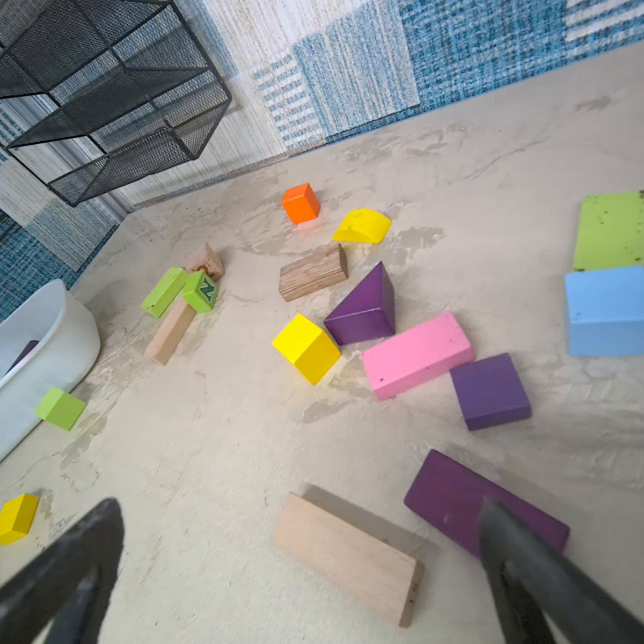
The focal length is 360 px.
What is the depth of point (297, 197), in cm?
36.7
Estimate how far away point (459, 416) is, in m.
0.20
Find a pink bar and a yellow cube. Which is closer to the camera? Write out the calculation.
Pink bar: pixel (416, 353), depth ≈ 21.6 cm
Yellow cube: pixel (305, 349), depth ≈ 24.0 cm
Depths: 21.6 < 24.0
Closer: pink bar
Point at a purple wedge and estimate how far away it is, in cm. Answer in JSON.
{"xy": [366, 308], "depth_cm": 23.5}
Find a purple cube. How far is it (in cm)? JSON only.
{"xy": [489, 390], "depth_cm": 18.4}
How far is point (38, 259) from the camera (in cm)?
67.3
